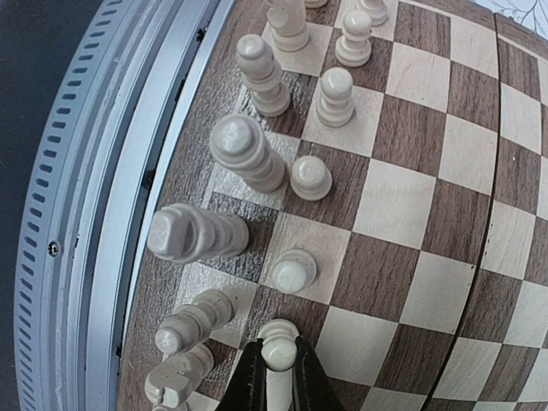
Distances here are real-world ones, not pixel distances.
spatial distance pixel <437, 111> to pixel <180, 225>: 113 mm
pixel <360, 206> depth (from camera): 112 mm
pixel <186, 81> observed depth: 155 mm
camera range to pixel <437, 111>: 111 mm
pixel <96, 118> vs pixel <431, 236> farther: Pixel <96, 118>
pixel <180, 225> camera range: 67 mm
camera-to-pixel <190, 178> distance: 123 mm
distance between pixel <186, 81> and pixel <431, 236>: 151 mm
